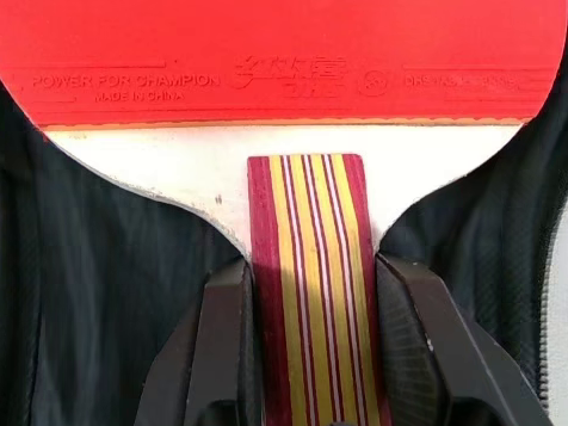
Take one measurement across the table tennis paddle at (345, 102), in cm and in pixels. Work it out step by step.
Physical size ≈ 12.5 cm
Edge pixels: (17, 102), (542, 102)
Size in the image = 542 - 17 = 525 px
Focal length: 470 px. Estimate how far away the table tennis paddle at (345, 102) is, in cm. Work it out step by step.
Depth = focal length × physical size / size in the image = 470 × 12.5 / 525 = 11.2 cm
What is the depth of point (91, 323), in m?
0.106
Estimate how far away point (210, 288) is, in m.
0.078
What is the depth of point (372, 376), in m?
0.087
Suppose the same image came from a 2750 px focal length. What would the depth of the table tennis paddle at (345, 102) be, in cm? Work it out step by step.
Depth = focal length × physical size / size in the image = 2750 × 12.5 / 525 = 65.5 cm
